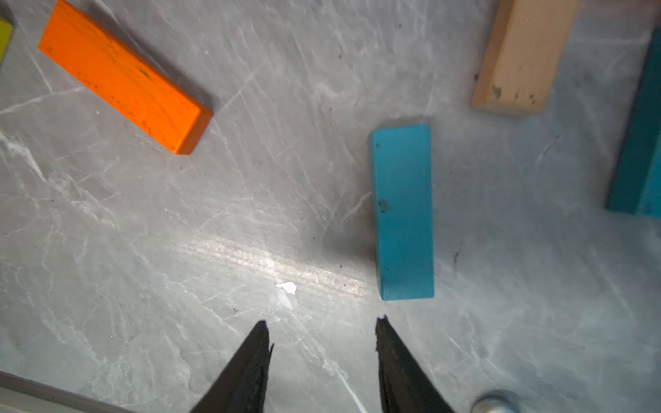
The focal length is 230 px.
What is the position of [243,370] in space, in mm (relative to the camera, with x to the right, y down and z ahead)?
(-24, 47, 69)

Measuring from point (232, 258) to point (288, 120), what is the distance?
0.291ft

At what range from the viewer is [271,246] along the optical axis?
148 millimetres

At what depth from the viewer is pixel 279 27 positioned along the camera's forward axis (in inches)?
5.09

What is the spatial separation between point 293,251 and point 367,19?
13.1cm

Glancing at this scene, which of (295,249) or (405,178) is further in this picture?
(295,249)

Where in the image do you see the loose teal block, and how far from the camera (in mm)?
(402, 211), 125 mm

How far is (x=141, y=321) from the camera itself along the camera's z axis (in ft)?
0.530

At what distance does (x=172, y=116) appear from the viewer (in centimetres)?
12.5

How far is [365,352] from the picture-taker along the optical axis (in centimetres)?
15.6

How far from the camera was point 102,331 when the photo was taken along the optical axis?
0.165 meters

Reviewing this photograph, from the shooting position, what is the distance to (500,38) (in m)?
0.114

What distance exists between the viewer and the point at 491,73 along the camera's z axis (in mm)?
115

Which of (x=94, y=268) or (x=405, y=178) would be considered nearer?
(x=405, y=178)

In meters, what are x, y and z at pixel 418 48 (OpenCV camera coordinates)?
(0.052, -0.078, 0.127)

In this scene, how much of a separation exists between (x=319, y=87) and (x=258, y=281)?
0.118 metres

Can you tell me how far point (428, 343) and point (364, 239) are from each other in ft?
0.259
